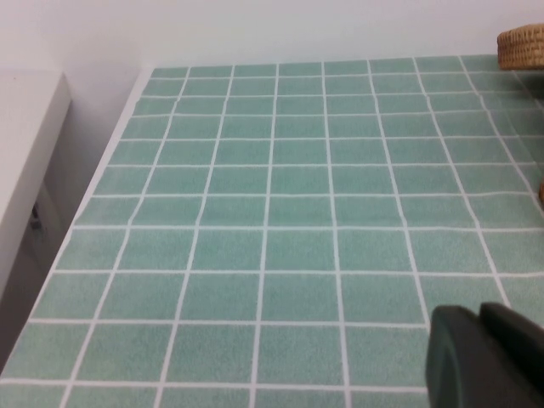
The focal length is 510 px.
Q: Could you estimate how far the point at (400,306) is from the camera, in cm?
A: Somewhere near 34.6 centimeters.
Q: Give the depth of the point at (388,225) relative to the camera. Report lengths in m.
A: I'd say 0.412 meters.
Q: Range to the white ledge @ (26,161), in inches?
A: 19.8 inches or so.
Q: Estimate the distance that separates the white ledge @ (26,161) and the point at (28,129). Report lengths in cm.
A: Straight line: 6.1 centimeters.
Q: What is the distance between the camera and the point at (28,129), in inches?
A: It's about 21.5 inches away.
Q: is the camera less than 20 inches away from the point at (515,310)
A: yes
